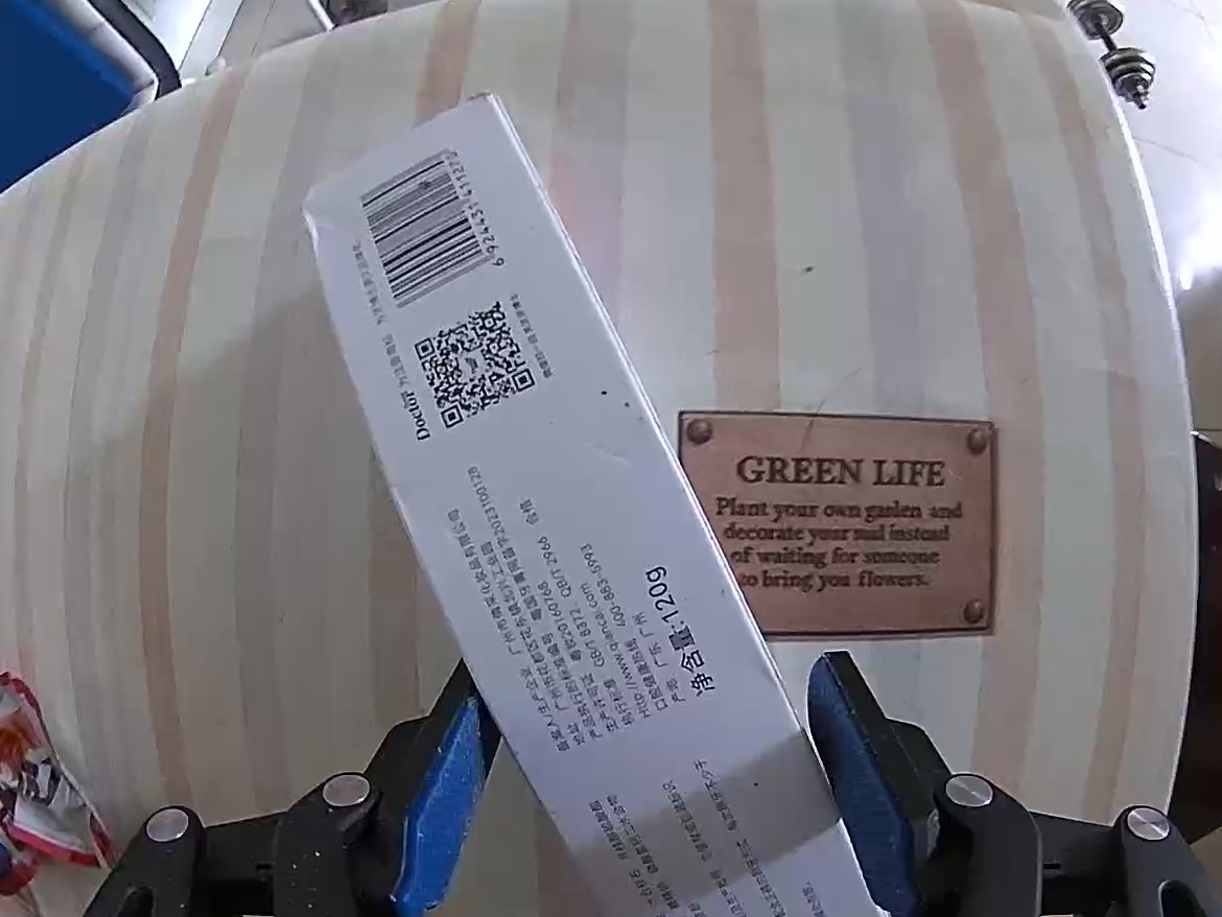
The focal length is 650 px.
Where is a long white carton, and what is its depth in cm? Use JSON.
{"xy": [587, 592], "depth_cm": 9.8}
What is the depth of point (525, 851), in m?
0.14
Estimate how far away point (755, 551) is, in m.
0.14
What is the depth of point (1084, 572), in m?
0.14
